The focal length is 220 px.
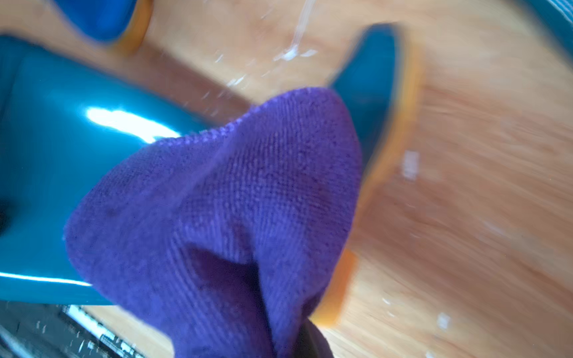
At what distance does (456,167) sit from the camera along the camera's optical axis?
0.785 ft

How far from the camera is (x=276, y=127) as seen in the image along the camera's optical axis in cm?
7.6

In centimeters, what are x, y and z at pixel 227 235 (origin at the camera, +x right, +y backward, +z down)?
(-1.8, -6.5, 1.6)

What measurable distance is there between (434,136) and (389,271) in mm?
137

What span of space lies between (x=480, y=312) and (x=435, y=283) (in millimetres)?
45

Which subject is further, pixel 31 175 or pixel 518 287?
pixel 518 287

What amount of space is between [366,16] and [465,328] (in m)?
0.315

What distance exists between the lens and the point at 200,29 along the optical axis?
0.266 m

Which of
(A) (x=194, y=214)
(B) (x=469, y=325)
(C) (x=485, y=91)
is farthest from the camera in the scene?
(C) (x=485, y=91)

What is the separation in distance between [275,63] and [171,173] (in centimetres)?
21.2

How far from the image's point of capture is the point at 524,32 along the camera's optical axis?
0.841 feet

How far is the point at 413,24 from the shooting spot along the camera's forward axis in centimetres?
26.1

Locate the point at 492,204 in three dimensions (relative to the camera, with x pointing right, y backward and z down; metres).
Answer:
(0.201, -0.234, 0.024)

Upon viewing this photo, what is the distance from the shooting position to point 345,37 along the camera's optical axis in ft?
0.854

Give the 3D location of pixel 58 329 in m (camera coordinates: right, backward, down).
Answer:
(-0.249, -0.226, 0.153)

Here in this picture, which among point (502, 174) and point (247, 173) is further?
point (502, 174)

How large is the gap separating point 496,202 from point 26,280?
0.371m

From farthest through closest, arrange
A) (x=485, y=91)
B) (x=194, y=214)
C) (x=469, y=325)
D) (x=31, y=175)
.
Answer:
(x=485, y=91) > (x=469, y=325) > (x=31, y=175) > (x=194, y=214)

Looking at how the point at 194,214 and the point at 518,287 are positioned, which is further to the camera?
the point at 518,287

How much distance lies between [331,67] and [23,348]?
0.445 meters

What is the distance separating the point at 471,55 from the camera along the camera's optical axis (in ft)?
0.834

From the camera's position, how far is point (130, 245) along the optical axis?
0.070 metres

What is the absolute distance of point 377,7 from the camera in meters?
0.264
